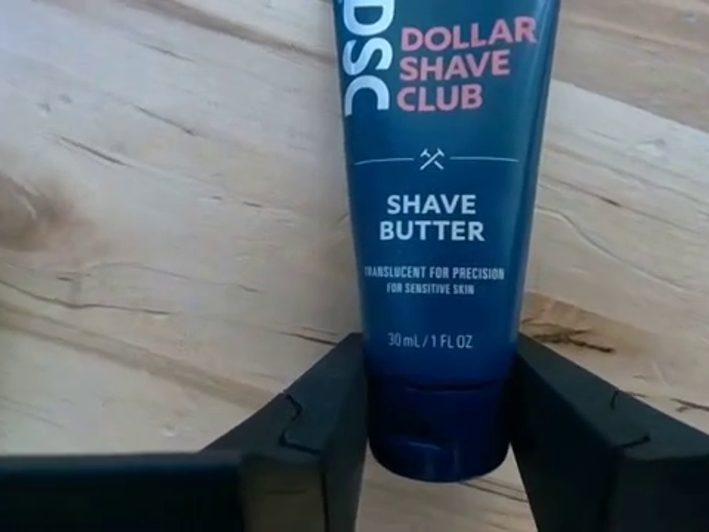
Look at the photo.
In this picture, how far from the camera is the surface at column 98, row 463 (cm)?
~3.6 centimetres.
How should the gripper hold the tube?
Gently, without squeezing hard.
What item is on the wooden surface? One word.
Tube
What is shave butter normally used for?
It is spread on the skin to help a razor glide smoothly while shaving.
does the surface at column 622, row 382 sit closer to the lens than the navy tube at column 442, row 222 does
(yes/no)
No.
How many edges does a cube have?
A cube has 12 edges.
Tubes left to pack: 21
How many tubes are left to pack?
There are 21 tubes left to pack.
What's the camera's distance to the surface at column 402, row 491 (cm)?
~12.3 centimetres.
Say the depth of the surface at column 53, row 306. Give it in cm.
~12.5 centimetres.
